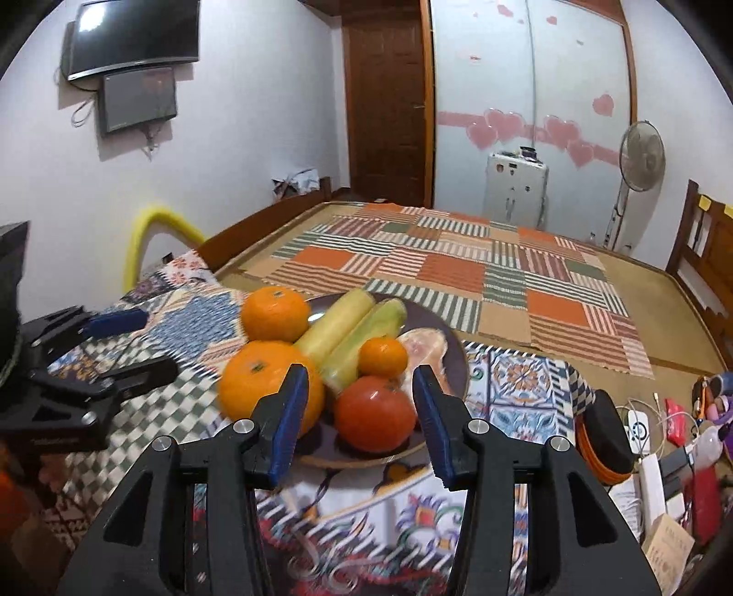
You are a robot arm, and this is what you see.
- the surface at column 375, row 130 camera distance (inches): 91.5
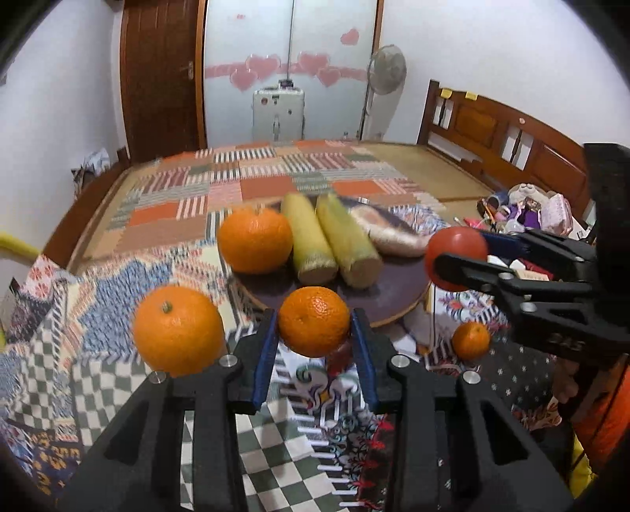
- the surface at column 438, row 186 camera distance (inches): 37.5
